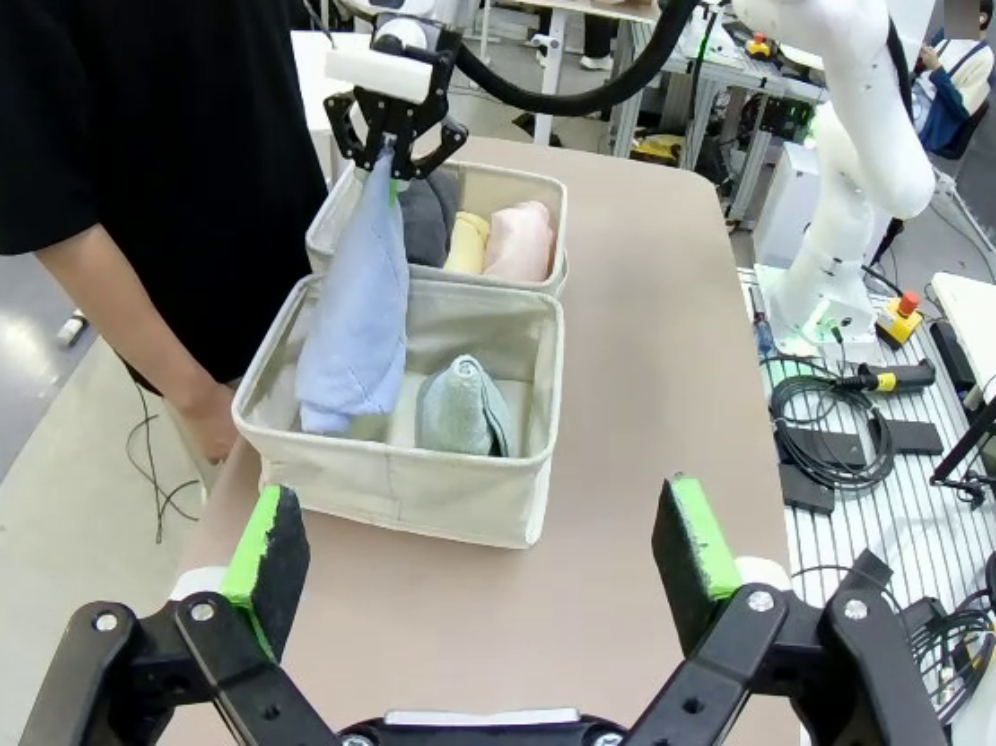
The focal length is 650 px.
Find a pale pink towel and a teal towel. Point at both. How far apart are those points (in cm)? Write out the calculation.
Pale pink towel: pixel (521, 244), depth ≈ 76.7 cm
Teal towel: pixel (463, 415), depth ≈ 51.7 cm
Offset across the image ≈ 18.0 cm
Depth offset = 76.7 − 51.7 = 25.0 cm
Distance = √(offset across the image² + depth offset²) = √(18.0² + 25.0²) = 30.8 cm
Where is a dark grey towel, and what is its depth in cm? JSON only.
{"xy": [428, 203], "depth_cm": 76.2}
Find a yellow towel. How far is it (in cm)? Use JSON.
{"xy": [472, 230], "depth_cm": 83.0}
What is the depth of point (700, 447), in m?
0.69
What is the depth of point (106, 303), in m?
0.57
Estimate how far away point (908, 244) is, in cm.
250.9
